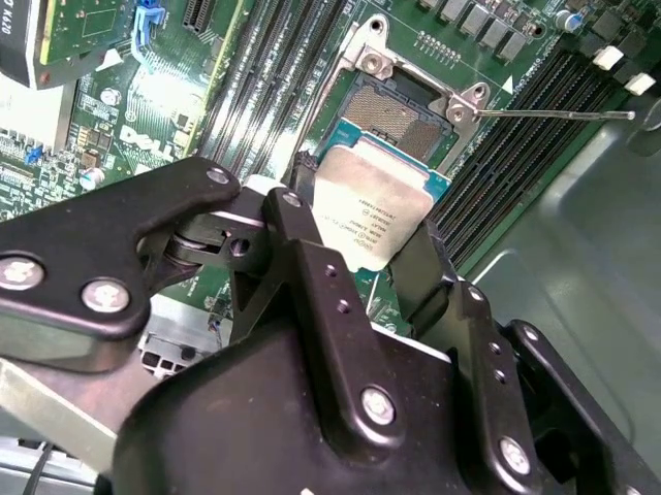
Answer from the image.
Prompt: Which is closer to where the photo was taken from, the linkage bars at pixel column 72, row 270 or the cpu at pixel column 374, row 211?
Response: Pretty sure it's the linkage bars.

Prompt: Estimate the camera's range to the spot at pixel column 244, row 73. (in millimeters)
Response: The depth is 179 mm.

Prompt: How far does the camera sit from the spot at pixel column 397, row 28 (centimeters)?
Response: Maybe 17.2 cm.

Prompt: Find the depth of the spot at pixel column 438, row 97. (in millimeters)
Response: About 186 mm from the camera.

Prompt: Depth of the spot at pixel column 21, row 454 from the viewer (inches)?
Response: Close to 8.3 in.

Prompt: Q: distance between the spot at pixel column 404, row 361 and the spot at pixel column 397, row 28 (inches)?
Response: Close to 5.7 in.

